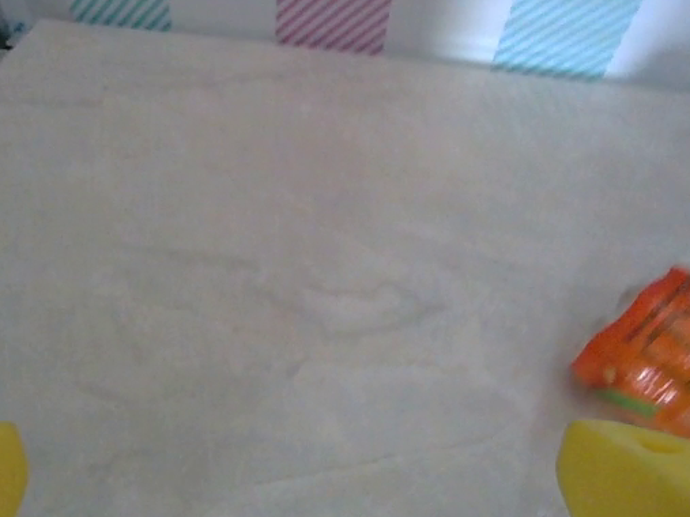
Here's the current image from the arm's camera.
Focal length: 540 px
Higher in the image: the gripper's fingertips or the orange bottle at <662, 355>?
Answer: The orange bottle at <662, 355>.
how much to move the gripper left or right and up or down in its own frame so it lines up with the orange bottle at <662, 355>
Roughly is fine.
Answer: 14 cm to the right, 5 cm down.
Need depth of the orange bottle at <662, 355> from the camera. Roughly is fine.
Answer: 20 cm.
